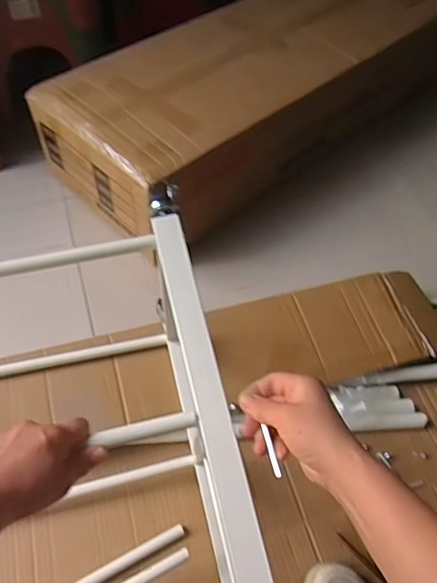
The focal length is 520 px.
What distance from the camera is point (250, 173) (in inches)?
45.52

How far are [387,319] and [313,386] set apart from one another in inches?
19.90

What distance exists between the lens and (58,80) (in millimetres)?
1034

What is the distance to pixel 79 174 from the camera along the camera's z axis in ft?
3.548

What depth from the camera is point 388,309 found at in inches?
37.23

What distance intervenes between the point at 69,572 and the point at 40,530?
0.237 ft

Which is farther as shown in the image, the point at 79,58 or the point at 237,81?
the point at 79,58

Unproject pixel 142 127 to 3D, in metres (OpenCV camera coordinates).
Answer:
(-0.141, -0.305, 0.965)

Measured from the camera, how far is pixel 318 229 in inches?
50.71

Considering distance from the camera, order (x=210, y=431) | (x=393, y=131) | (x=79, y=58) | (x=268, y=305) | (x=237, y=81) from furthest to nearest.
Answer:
(x=393, y=131) > (x=79, y=58) > (x=237, y=81) > (x=268, y=305) > (x=210, y=431)

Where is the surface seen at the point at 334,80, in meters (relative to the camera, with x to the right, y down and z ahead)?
(0.249, -0.456, 1.113)

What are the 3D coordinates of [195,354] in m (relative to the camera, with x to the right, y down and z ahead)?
(-0.023, 0.063, 0.520)

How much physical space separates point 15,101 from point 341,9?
32.25 inches

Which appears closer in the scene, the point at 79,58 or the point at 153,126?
the point at 153,126

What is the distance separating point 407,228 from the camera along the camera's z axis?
1.270 metres

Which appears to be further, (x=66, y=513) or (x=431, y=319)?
(x=431, y=319)

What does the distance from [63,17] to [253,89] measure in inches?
19.03

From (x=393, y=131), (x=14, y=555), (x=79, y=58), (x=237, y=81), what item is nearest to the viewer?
(x=14, y=555)

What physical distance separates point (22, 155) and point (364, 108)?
93.3 centimetres

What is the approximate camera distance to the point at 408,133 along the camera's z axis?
1423mm

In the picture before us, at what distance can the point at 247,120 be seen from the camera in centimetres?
101.0

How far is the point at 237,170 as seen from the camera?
3.716 feet

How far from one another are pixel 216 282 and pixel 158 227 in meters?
0.655
